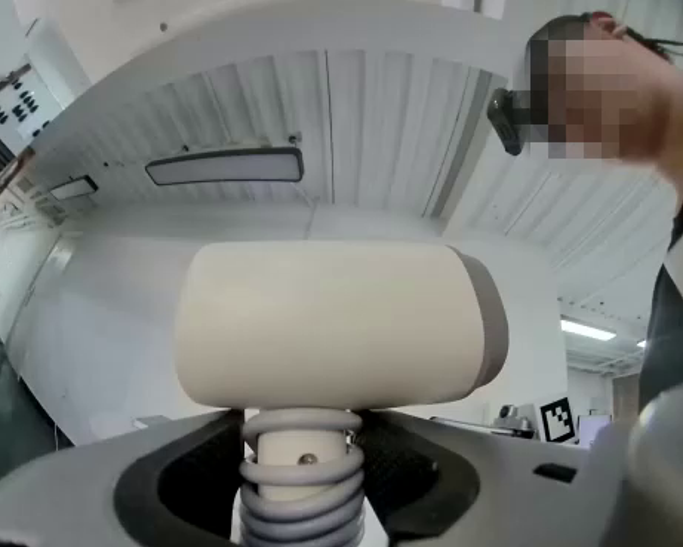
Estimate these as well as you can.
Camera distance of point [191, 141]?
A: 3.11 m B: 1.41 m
B
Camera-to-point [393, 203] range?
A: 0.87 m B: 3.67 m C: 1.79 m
C
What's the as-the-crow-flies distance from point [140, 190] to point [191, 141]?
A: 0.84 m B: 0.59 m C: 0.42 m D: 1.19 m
D
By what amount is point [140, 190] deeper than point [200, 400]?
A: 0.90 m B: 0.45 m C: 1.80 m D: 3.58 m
C
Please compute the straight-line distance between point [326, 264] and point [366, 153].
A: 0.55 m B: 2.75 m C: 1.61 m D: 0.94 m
C
